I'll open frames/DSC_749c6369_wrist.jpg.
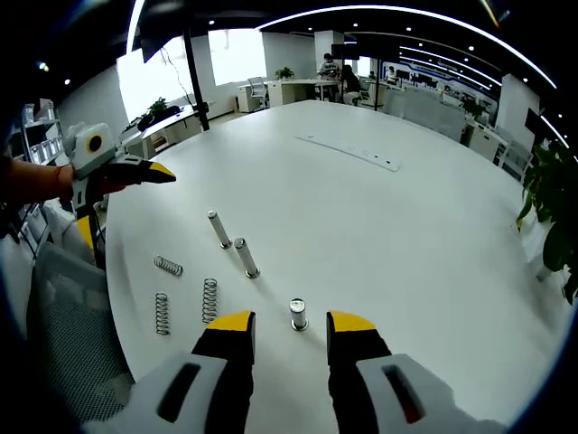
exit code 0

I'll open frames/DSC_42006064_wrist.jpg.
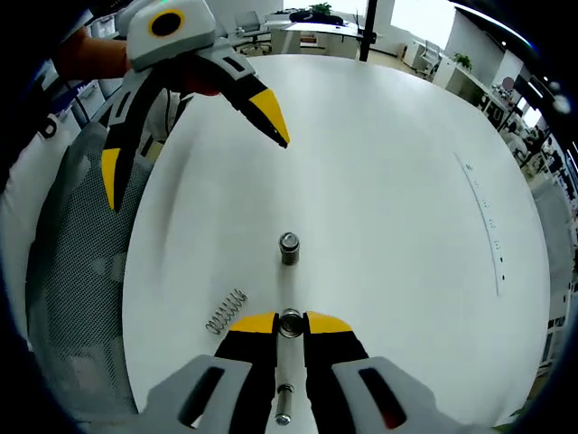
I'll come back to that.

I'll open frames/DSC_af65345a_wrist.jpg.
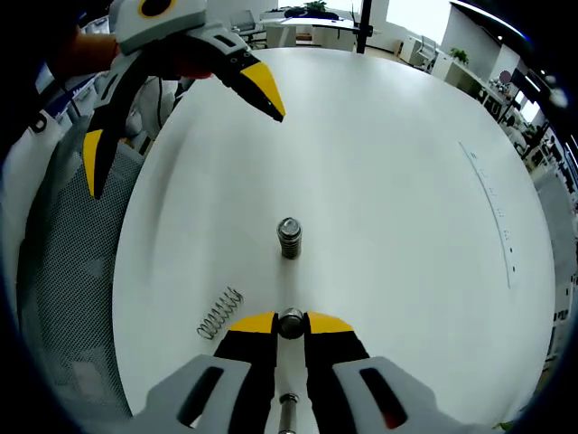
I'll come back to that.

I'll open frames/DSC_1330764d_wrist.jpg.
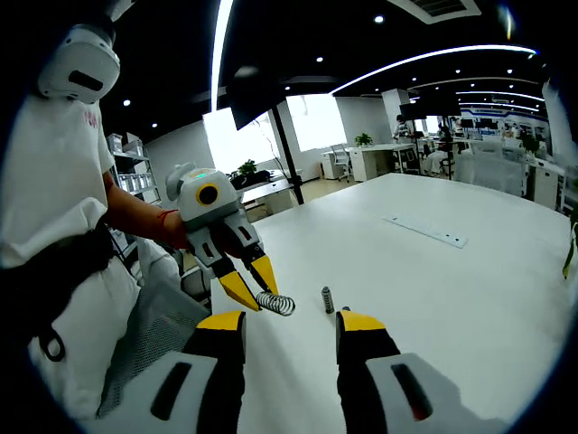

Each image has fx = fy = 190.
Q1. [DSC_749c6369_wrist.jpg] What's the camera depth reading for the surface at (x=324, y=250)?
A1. 23.6 cm

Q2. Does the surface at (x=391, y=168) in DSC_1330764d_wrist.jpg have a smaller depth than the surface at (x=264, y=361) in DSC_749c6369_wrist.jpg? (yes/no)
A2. no

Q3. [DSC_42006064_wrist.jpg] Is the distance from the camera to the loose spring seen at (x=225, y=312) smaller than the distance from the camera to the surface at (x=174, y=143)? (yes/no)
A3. yes

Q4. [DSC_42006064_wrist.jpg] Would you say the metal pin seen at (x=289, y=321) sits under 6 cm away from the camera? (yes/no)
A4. no

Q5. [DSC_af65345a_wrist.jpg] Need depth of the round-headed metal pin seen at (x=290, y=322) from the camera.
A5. 10.5 cm

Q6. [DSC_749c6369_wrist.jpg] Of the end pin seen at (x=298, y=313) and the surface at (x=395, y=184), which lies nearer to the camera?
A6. the end pin seen at (x=298, y=313)

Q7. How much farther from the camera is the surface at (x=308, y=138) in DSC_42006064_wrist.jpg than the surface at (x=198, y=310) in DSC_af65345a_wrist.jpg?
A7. 11.1 cm

